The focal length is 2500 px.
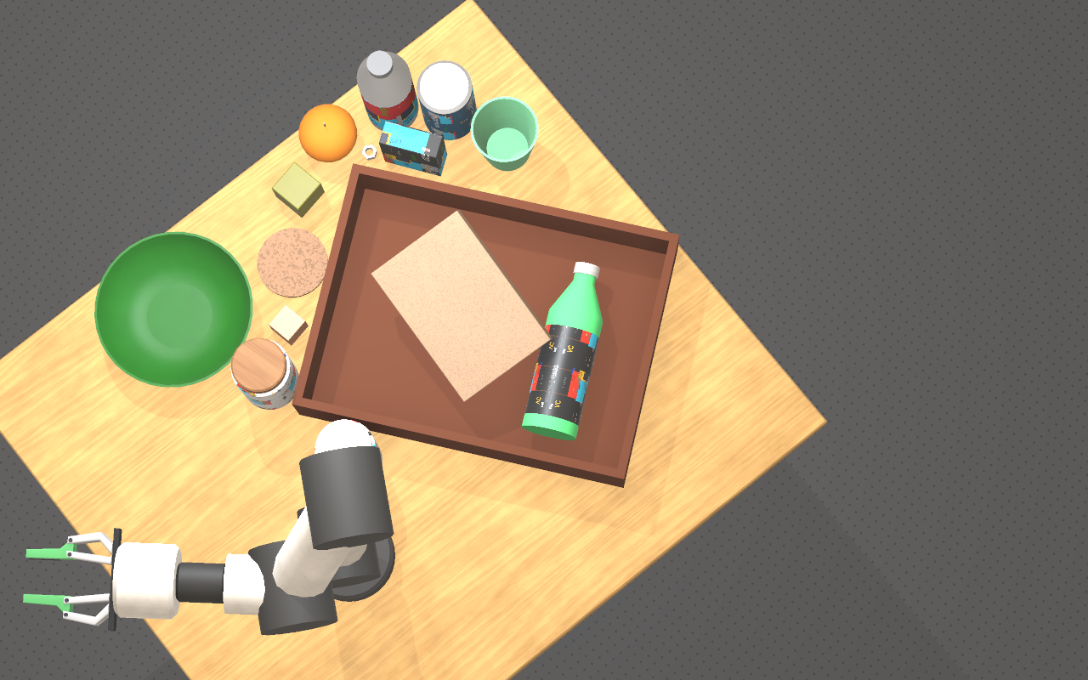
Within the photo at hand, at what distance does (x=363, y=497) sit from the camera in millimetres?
2491

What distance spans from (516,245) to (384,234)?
0.530ft

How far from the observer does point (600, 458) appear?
9.811 ft

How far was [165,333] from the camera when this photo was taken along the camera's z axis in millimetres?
3033

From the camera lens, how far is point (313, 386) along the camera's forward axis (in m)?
3.003

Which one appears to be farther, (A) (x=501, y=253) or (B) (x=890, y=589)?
(B) (x=890, y=589)

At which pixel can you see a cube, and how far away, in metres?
(288, 325), 3.003 metres

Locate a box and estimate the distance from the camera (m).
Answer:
[461, 305], 2.940 m

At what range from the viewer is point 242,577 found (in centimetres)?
262.6

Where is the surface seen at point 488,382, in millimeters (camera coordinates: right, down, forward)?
(-66, 51, 2944)

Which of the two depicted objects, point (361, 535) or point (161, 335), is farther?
point (161, 335)

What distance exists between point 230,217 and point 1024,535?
1.312 meters

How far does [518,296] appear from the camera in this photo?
293.3 centimetres

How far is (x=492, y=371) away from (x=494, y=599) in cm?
27.1

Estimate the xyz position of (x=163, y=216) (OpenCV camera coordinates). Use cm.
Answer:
(-57.5, -18.7, 378.4)

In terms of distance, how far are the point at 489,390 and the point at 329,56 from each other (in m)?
0.990

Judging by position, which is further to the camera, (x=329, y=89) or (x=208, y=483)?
(x=329, y=89)

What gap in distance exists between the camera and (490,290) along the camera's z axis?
2.935 meters

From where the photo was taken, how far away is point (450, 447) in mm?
2988
